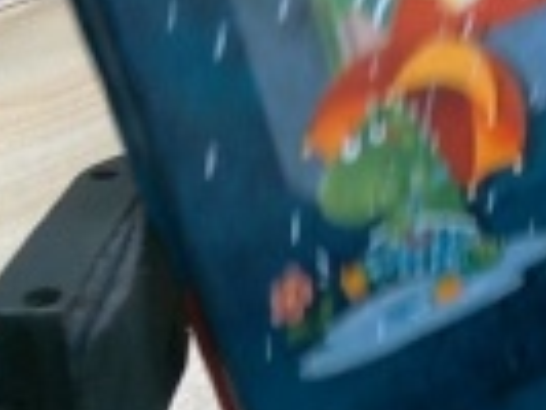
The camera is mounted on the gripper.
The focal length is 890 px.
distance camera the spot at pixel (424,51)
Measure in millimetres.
90 mm
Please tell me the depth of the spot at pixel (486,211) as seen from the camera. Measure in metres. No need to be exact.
0.10 m
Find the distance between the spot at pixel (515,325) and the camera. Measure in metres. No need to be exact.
0.11 m
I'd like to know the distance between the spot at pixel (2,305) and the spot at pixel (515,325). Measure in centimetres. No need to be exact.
6 cm
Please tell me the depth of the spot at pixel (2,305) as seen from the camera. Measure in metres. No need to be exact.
0.07 m
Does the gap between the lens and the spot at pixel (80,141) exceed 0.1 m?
Yes
